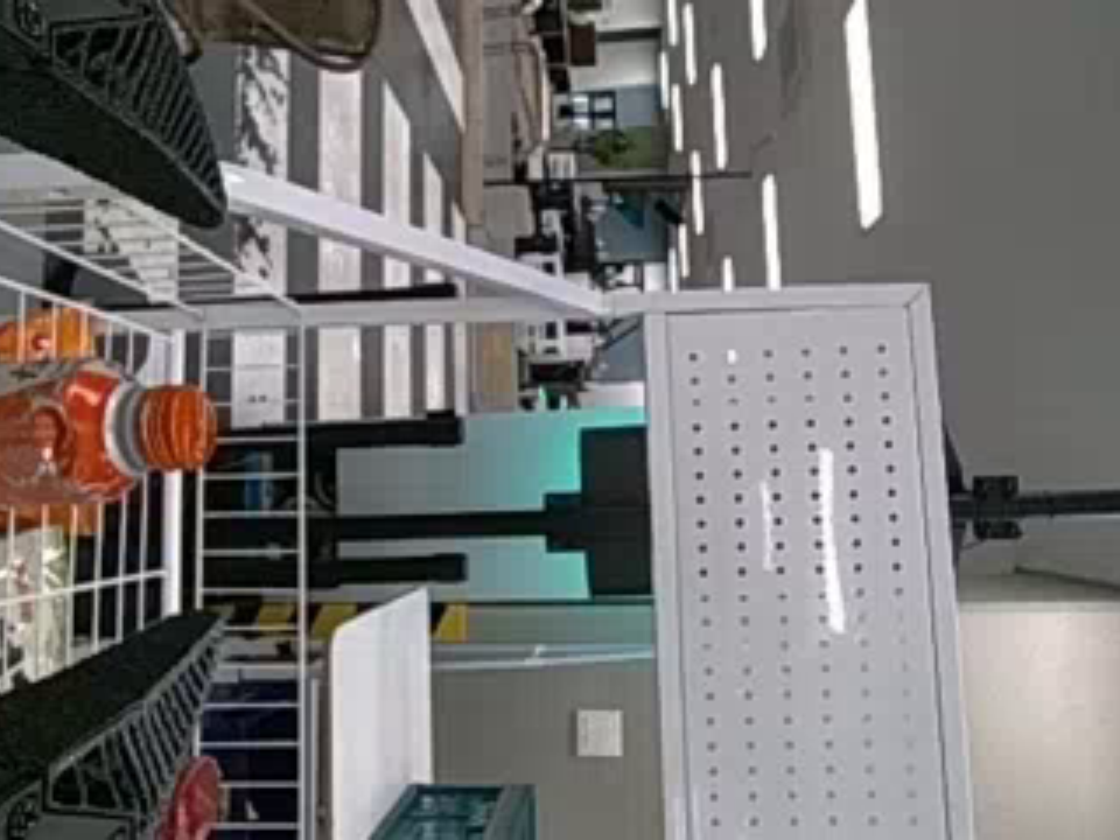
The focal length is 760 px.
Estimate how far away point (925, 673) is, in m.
0.489
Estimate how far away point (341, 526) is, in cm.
140.7
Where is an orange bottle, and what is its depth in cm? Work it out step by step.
Location: (15, 435)
Endpoints: (49, 361), (56, 501)
Apparent size = sqrt((56 - 49)^2 + (501 - 361)^2) = 140 px
True size: about 6.0 cm
Distance from the camera = focal length * true size / apparent size = 760 * 6.0 / 140 = 32.6 cm
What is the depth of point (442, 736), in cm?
214.1
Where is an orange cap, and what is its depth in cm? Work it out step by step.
Location: (176, 407)
Endpoints: (178, 386), (178, 470)
Apparent size = 470 - 386 = 84 px
True size: about 3.6 cm
Distance from the camera = focal length * true size / apparent size = 760 * 3.6 / 84 = 32.6 cm
